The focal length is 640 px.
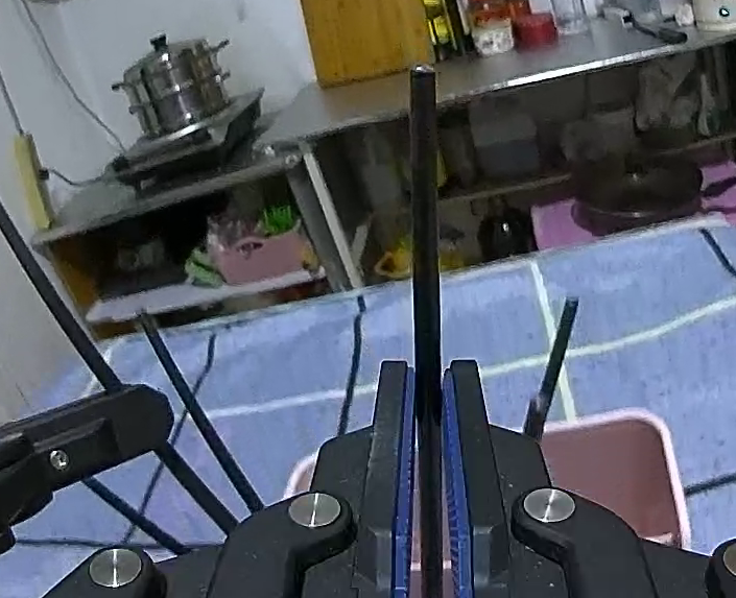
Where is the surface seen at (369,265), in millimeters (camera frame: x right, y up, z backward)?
(2, 78, -1512)

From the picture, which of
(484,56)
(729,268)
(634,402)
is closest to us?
(634,402)

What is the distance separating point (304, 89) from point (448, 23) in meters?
0.43

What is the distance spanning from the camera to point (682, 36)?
3.328 feet

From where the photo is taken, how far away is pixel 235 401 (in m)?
0.56

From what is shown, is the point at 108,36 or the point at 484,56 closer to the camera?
the point at 484,56

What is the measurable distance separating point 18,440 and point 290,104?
1468 millimetres

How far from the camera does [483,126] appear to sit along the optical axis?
150.1cm

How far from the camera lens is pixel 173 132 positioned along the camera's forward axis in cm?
139.0

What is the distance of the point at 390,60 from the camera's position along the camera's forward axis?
4.897ft

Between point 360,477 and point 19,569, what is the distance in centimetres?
49.2

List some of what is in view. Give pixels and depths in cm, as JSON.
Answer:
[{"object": "pink holder", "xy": [645, 461], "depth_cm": 22.5}]

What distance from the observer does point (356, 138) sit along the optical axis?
1515mm

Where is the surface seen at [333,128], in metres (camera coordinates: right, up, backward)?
(-0.069, 0.327, -1.214)

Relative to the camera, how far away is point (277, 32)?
5.168ft

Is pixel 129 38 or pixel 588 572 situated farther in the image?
pixel 129 38

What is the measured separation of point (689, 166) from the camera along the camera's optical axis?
1.29 m

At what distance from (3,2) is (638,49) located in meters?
1.54
